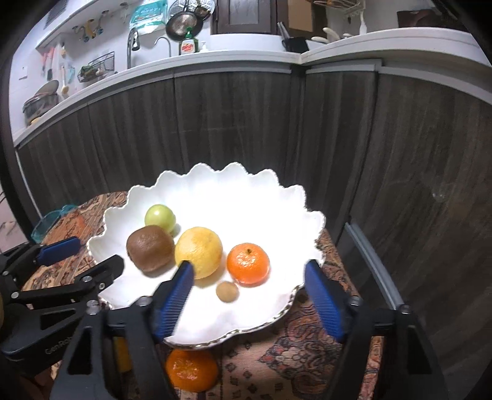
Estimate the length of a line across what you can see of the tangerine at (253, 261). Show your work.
Real size ≈ 4.4 cm
Edge pixels: (230, 274), (267, 255)
Apparent size = √((267 - 230)² + (274 - 255)²) = 42 px
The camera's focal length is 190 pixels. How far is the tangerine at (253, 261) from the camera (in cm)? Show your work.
Distance = focal length × real size / apparent size = 190 × 4.4 / 42 = 19.9 cm
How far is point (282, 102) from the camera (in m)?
0.57
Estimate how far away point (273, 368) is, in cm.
12.9
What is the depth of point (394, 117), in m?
0.20
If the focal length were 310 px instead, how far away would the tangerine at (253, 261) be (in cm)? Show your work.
Distance = focal length × real size / apparent size = 310 × 4.4 / 42 = 32.5 cm
